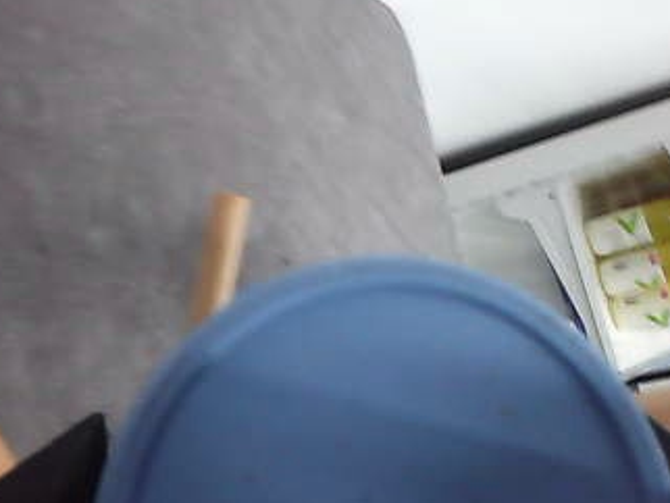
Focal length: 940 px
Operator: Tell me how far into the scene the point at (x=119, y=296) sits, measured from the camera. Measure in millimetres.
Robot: about 487 mm
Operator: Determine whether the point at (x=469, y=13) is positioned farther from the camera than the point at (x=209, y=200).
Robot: yep
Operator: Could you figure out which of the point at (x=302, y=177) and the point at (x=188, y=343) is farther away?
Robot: the point at (x=302, y=177)
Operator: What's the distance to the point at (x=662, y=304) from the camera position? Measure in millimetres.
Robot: about 1627 mm
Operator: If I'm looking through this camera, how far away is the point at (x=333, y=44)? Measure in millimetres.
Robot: about 826 mm
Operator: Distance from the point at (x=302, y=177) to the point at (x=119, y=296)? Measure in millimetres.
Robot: about 245 mm
